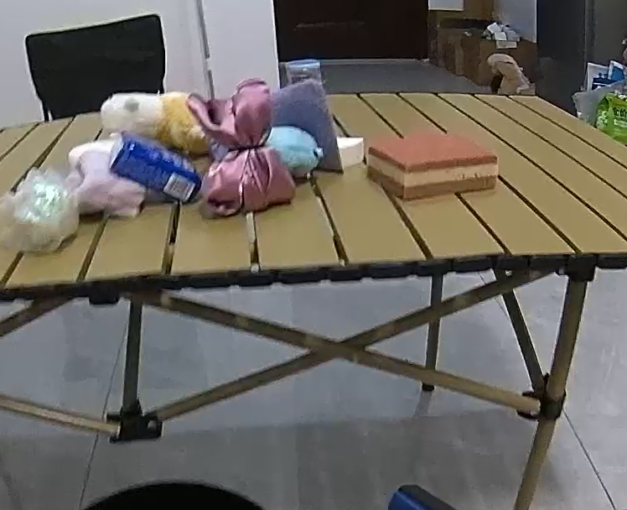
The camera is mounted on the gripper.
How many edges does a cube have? A cube has twelve edges.
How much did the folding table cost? I can't tell the table's price from a photo.
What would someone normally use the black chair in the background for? It's normally used for sitting on.
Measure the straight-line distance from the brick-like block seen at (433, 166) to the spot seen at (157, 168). ~23.0 cm
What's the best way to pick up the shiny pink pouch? Gently, by its gathered neck.
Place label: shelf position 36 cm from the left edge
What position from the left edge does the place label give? The label gives 36 cm from the left edge.
